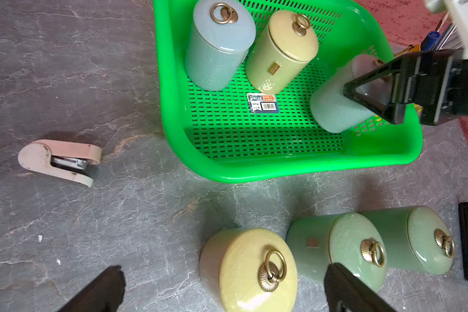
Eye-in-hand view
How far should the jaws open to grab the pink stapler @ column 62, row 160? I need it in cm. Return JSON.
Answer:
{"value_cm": 3.6}
